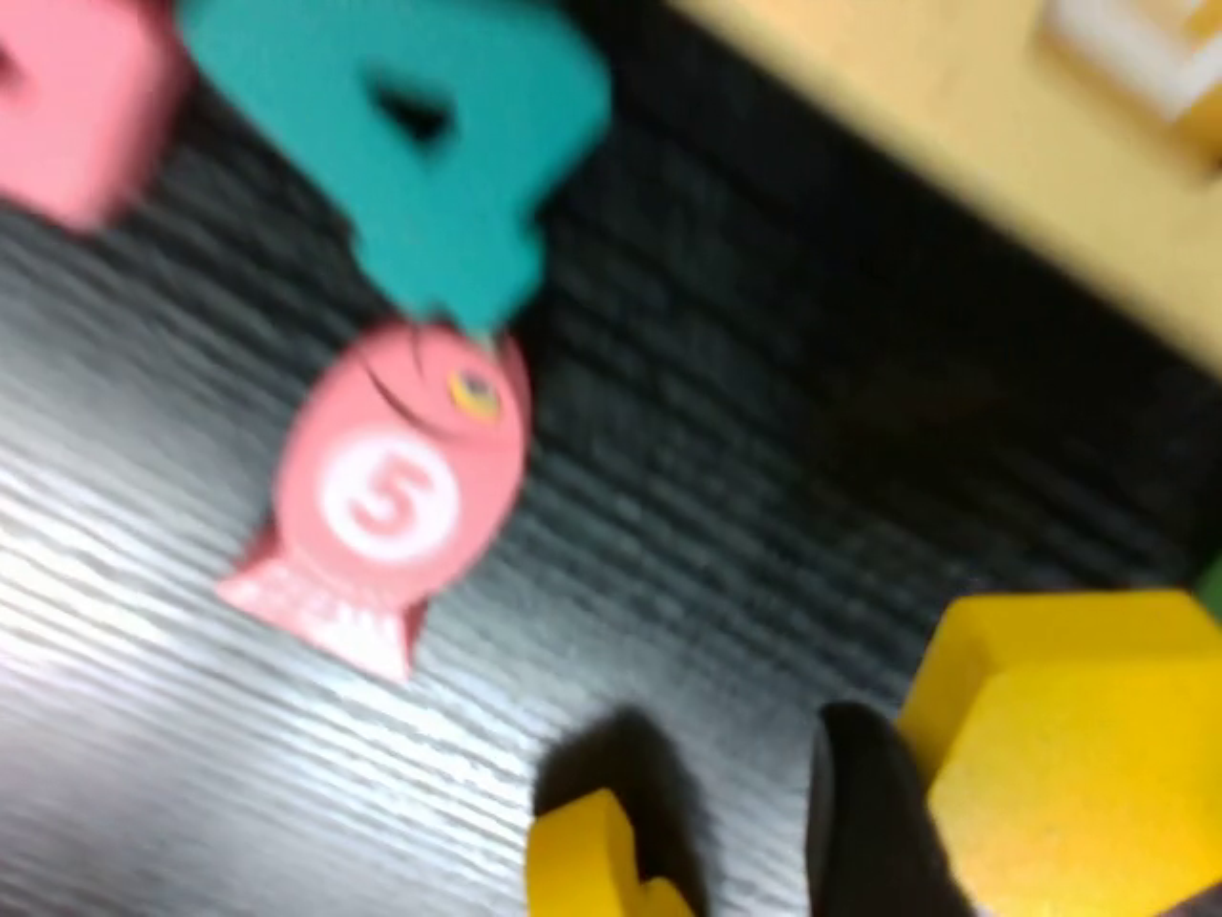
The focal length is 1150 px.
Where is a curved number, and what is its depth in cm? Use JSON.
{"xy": [388, 495], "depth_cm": 12.2}
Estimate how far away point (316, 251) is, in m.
0.12
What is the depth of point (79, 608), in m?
0.15
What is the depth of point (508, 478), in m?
0.12
